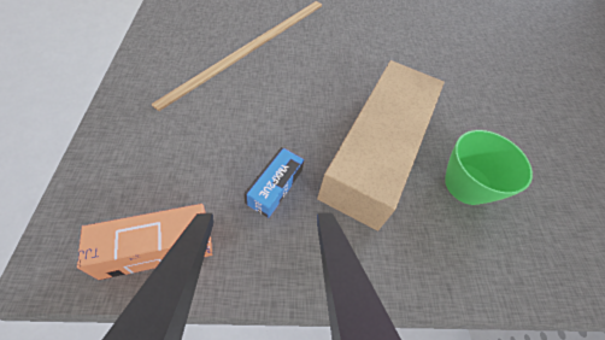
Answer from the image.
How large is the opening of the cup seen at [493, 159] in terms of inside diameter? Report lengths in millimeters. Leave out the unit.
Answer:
63
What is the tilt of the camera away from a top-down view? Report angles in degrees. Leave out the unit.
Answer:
32
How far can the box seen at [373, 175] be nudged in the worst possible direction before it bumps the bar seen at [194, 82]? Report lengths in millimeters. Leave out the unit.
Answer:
155
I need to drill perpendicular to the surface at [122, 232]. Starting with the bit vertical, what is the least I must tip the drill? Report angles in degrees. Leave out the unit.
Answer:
0
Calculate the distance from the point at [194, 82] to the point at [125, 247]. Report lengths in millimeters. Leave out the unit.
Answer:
200
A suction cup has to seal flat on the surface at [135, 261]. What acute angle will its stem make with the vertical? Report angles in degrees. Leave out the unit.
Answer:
89
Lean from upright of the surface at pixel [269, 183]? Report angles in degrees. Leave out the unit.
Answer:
90
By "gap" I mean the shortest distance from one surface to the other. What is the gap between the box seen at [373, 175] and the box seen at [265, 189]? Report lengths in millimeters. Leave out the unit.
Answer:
26
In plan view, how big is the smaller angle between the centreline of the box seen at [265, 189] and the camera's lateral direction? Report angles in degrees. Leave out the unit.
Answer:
59
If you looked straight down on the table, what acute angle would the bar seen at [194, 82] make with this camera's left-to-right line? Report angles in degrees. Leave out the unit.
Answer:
51
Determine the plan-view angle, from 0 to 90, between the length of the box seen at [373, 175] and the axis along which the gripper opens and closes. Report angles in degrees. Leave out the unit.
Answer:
60
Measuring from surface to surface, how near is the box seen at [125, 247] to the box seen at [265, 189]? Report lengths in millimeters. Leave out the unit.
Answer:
34
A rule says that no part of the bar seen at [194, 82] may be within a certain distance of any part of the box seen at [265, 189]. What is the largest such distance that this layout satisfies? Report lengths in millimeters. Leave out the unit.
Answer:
133
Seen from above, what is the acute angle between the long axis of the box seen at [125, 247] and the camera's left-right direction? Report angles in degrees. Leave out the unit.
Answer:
15
